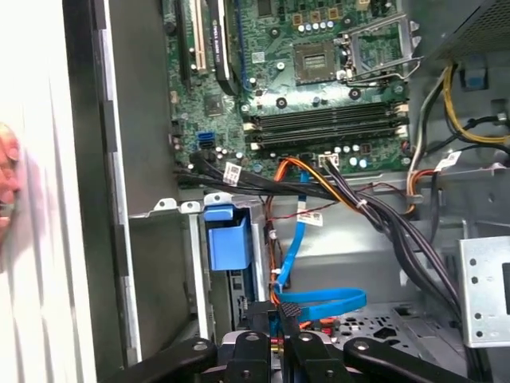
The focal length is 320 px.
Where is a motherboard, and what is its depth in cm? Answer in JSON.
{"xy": [275, 80], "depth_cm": 33.3}
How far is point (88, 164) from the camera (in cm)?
18.9
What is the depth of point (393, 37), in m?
0.315
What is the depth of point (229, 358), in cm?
10.8
